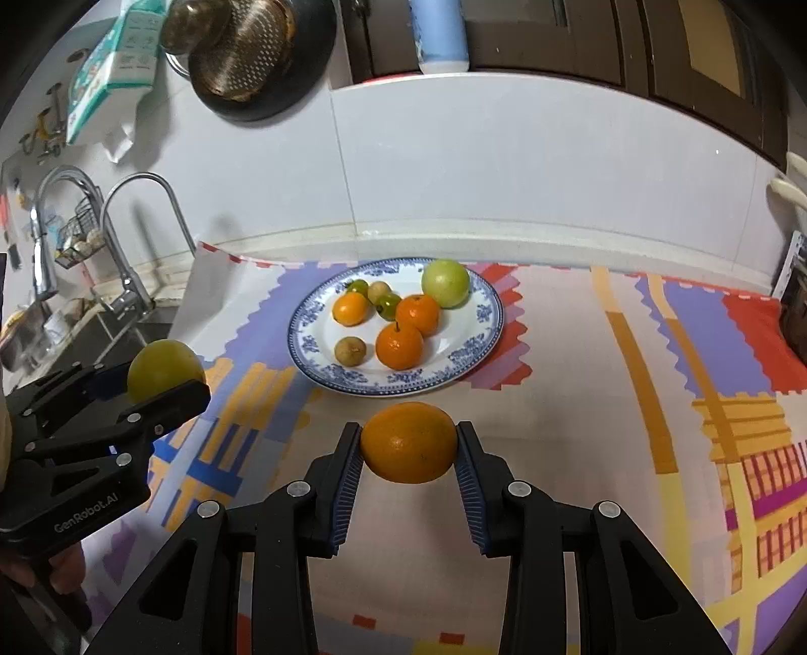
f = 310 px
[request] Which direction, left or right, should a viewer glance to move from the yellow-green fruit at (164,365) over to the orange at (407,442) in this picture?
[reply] right
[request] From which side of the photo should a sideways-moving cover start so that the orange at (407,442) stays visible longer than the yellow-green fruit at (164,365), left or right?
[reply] left
